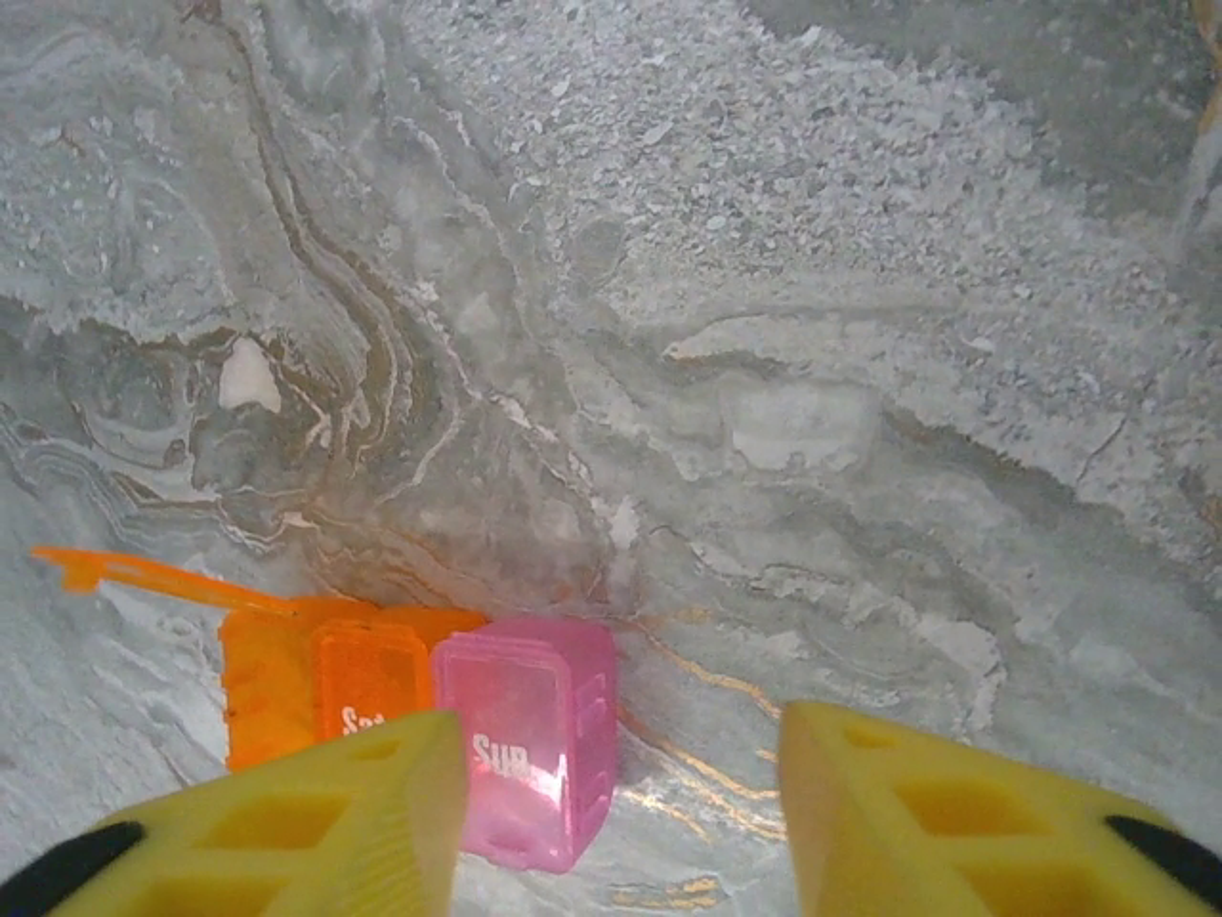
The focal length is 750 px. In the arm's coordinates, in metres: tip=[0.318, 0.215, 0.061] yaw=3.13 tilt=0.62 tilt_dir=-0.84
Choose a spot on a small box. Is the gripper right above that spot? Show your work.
Small box: at (527, 682)
Going straight down, the gripper lands at: (730, 654)
Offset right in the image ≈ -0.028 m
Offset up in the image ≈ -0.002 m
Image right, in the arm's axes = (cos(yaw), sin(yaw)) = (cos(3.13), sin(3.13)) = (-1.000, 0.012)
Image up, in the arm's axes = (-sin(yaw), cos(yaw)) = (-0.012, -1.000)
Move = offset right * image right + offset up * image up = -0.028 * (-1.000, 0.012) + (-0.002) * (-0.012, -1.000) = (0.028, 0.002) m
Goal = tip + move = (0.318, 0.215) + (0.028, 0.002) = (0.346, 0.217) m
Length of the move = sqrt(0.028^2 + 0.002^2) = 0.028 m
Lined up (within 0.02 m)? 0.028 >= 0.02, so no
